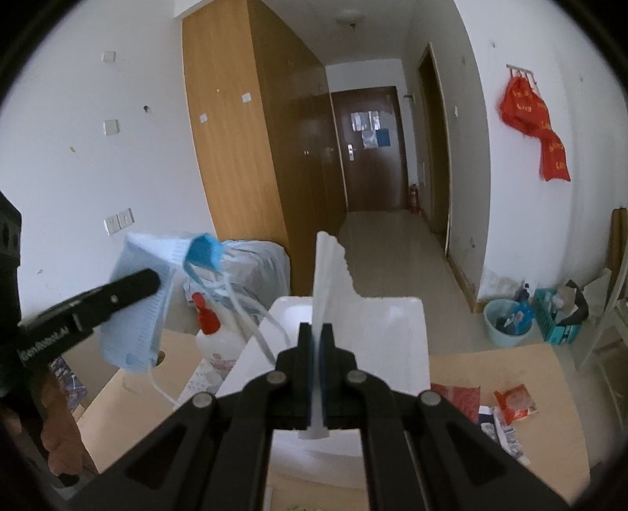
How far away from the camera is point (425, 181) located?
2806 millimetres

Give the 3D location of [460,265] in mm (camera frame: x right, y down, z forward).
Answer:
(1173, -18, 1690)

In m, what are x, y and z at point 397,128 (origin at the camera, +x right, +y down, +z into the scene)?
(1.251, -2.101, 3.069)

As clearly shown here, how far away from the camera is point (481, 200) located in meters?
1.158

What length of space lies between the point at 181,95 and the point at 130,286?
5.998 feet

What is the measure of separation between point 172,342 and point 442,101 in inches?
91.47

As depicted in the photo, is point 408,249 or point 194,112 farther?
point 408,249

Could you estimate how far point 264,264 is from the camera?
4.687ft

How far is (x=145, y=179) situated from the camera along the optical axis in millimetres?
1064

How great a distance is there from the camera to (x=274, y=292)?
147.9 centimetres

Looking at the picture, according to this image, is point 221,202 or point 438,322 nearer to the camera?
point 438,322

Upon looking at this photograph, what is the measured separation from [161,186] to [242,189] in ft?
1.796

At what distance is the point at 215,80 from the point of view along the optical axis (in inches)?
45.28

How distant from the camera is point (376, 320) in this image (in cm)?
25.8

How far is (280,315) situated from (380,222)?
10.527 ft

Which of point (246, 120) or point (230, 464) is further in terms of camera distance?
point (246, 120)

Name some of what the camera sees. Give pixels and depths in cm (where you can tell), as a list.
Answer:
- wood-panelled wardrobe (236,157): 140.6 cm
- thin white sheet (332,271)
- white foam box (387,334): 25.1 cm
- pale wooden table (506,368): 27.6 cm

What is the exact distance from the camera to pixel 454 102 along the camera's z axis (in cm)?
120.2
